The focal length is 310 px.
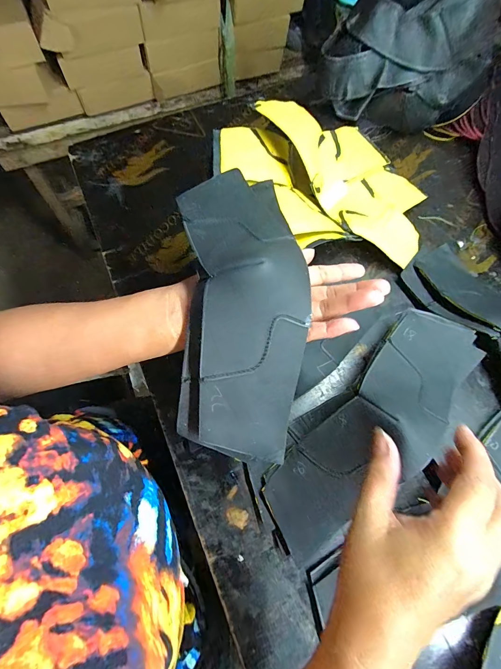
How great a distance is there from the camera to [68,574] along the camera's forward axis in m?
0.187

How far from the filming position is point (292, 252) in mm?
247

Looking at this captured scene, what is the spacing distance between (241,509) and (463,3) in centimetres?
69.2

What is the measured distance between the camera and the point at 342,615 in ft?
0.665

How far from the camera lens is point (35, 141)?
0.851 metres

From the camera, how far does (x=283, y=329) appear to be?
24.6cm

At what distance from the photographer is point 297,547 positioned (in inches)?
12.72

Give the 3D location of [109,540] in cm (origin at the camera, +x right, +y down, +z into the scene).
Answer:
(-11.1, 16.0, 24.0)

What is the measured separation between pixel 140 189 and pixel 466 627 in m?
0.647

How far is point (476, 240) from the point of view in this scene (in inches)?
18.75

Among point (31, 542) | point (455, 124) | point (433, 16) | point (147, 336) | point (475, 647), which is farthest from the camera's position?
point (455, 124)

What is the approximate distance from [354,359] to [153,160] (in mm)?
430

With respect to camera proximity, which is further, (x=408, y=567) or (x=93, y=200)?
(x=93, y=200)

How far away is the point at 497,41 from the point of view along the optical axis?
45.6cm

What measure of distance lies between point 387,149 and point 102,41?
2.393 ft

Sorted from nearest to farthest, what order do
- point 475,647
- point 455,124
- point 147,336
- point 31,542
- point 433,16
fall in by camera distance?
point 31,542 < point 147,336 < point 475,647 < point 433,16 < point 455,124

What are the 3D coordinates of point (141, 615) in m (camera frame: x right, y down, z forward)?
(-0.076, 0.194, 0.217)

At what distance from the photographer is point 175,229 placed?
443 millimetres

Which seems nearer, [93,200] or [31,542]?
[31,542]

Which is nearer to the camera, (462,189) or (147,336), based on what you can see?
(147,336)

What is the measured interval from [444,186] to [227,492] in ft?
1.795

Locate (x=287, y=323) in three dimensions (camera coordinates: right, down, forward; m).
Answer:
(0.028, -0.008, 0.244)

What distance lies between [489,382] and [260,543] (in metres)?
0.313
